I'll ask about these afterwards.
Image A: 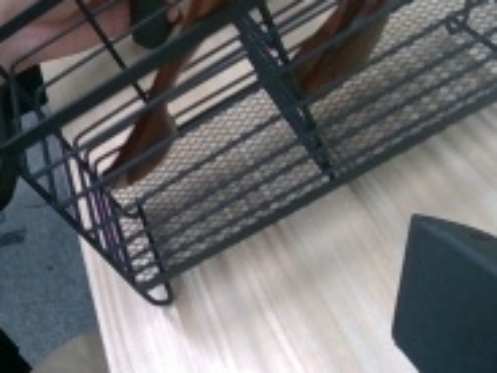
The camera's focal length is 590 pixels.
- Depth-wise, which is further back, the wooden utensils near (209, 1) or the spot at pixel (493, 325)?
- the wooden utensils near (209, 1)
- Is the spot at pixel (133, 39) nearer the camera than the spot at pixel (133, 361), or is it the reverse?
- the spot at pixel (133, 361)
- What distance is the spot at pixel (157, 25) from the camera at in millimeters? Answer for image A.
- about 378 millimetres
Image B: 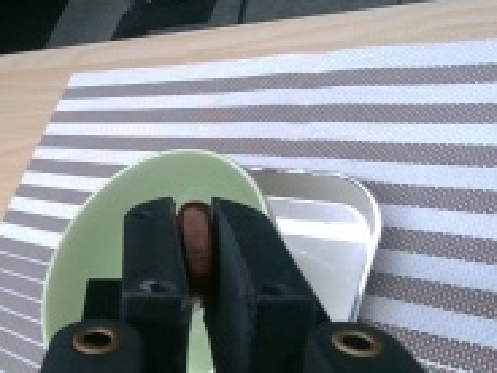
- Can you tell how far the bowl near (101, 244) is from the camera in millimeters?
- about 297 millimetres
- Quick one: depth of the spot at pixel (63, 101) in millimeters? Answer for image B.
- about 471 millimetres
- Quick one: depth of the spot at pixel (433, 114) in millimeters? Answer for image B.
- about 310 millimetres
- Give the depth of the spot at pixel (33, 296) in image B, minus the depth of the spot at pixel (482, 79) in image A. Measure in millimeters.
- 81 millimetres
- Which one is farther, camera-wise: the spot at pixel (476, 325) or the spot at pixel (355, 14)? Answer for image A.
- the spot at pixel (355, 14)
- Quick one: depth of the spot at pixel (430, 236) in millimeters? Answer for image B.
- about 281 millimetres
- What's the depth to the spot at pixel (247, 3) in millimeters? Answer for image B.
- about 1486 millimetres
